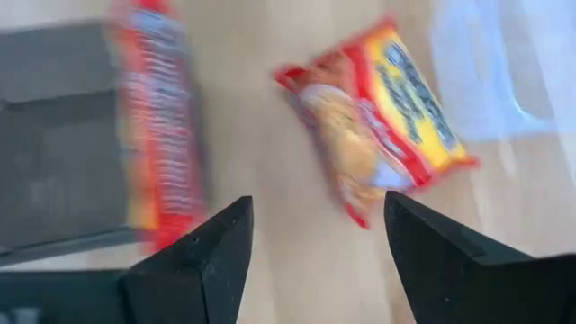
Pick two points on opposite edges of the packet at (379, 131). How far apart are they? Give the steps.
Actual size ≈ 12.6 cm
Endpoints: (332, 50), (412, 188)
Size in the image = √((412 − 332)² + (188 − 50)²) = 160 px
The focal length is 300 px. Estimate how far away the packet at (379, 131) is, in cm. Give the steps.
Depth = focal length × actual size ÷ size in the image = 300 × 12.6 ÷ 160 = 23.6 cm
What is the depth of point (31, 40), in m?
0.250
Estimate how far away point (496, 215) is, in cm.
25.3
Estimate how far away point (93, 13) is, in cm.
25.7
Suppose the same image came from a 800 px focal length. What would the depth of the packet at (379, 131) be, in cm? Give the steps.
Depth = focal length × actual size ÷ size in the image = 800 × 12.6 ÷ 160 = 63.0 cm
